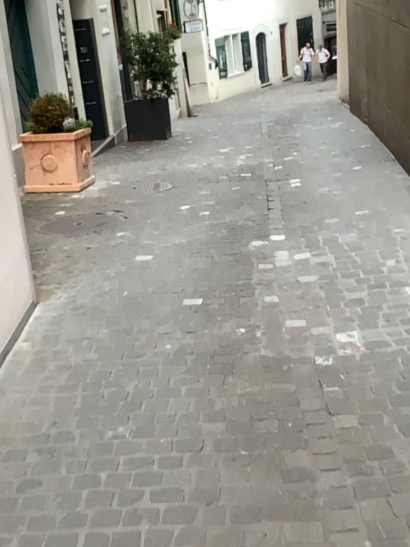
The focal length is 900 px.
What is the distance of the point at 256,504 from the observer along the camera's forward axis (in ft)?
9.00

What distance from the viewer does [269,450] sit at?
10.0 feet

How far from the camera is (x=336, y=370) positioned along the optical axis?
3.66 m

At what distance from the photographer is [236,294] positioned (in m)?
4.71

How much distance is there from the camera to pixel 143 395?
355 centimetres

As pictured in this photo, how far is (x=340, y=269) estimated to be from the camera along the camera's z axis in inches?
194

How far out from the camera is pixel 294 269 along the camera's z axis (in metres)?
5.02

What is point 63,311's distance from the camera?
465cm

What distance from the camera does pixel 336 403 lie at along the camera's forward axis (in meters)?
3.36
